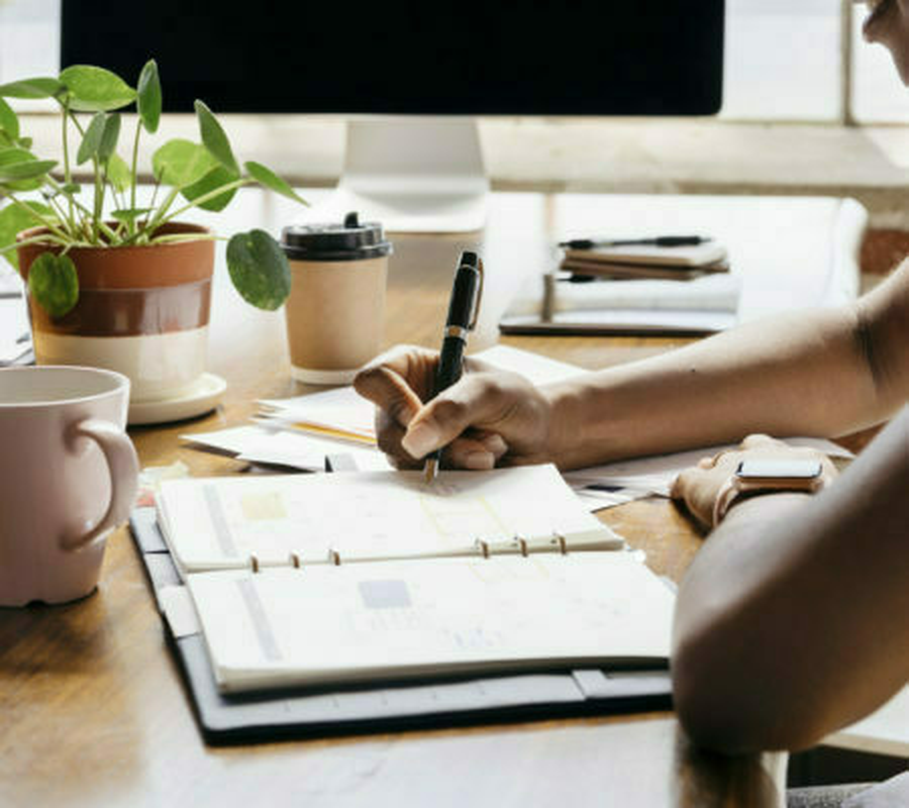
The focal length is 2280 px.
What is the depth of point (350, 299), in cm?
149.3
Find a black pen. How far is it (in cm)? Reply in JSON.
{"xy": [457, 334], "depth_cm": 134.5}
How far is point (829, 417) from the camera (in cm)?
144.4
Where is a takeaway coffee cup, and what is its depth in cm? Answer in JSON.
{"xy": [336, 297], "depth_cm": 148.9}
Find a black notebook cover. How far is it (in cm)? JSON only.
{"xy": [384, 697], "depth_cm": 100.6}
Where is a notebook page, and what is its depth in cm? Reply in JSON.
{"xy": [431, 619], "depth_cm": 106.2}
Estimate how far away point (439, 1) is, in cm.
199.3
